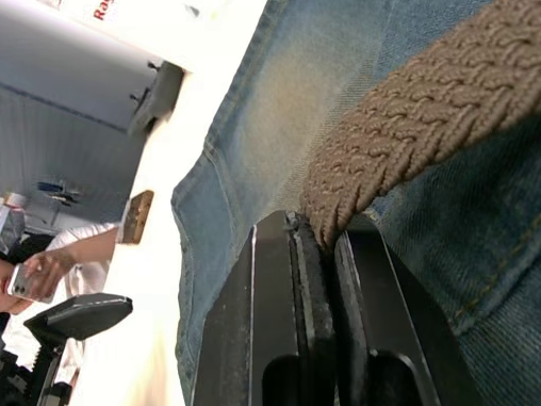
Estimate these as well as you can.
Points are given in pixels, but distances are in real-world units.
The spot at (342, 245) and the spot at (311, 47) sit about 19 centimeters from each other.
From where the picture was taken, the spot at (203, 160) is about 36 centimeters away.
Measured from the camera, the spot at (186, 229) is 35 centimeters away.
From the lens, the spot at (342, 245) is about 7 centimeters away.
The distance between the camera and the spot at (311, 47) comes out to 23 centimeters.
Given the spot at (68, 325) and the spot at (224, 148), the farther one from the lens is the spot at (224, 148).
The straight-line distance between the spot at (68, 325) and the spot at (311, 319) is 24 centimeters.
